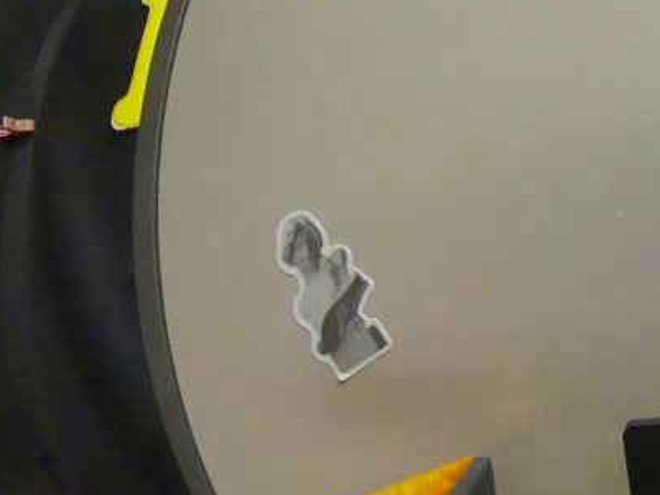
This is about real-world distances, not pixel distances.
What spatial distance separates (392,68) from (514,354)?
10.8cm

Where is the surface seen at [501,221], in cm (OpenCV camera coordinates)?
(4.8, -0.8, 14.1)

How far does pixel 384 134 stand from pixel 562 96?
58mm

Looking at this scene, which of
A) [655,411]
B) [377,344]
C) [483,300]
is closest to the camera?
[655,411]

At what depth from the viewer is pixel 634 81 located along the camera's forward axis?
118 millimetres

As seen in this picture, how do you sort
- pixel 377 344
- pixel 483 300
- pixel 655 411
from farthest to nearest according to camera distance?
pixel 377 344 > pixel 483 300 > pixel 655 411

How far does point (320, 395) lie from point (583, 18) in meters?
0.163

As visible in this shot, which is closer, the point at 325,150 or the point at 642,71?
the point at 642,71

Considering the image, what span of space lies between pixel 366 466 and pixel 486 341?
0.072m

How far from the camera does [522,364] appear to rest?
13.7cm

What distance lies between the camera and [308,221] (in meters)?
0.183

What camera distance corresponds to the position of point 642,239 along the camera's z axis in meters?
0.117

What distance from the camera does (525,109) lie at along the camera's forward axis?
137mm

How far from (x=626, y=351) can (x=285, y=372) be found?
0.120 metres

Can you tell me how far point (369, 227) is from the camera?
0.167 m

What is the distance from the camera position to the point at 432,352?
0.155 m

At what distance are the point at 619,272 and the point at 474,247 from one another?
0.138 ft

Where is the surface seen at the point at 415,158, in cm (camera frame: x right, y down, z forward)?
(2.5, -3.0, 15.8)

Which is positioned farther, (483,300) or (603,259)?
(483,300)

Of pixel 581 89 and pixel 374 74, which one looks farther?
pixel 374 74

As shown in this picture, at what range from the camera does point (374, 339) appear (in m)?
0.167

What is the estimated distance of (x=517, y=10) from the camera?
13.9cm

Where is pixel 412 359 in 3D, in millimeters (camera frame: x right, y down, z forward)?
(24, 39, 159)
